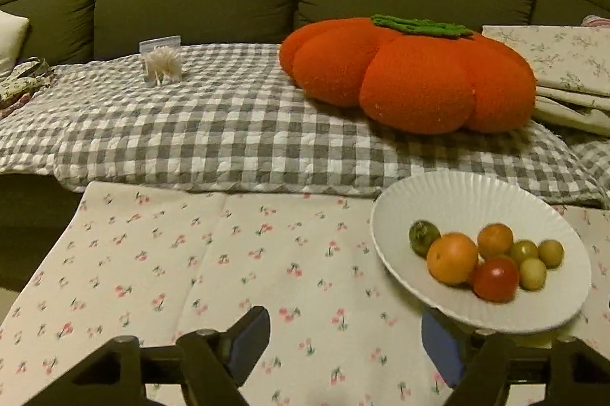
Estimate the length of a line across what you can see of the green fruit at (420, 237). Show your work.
Actual size ≈ 2.8 cm
Endpoints: (412, 249), (431, 223)
Size in the image = √((431 − 412)² + (249 − 223)²) = 32 px
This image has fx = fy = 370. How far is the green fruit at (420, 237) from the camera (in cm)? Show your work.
Distance = focal length × actual size ÷ size in the image = 370 × 2.8 ÷ 32 = 32.4 cm
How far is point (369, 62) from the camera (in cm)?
38.5
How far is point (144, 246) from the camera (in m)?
0.33
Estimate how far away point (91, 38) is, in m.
0.76
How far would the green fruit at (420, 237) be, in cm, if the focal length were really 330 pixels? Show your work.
Distance = focal length × actual size ÷ size in the image = 330 × 2.8 ÷ 32 = 28.9 cm
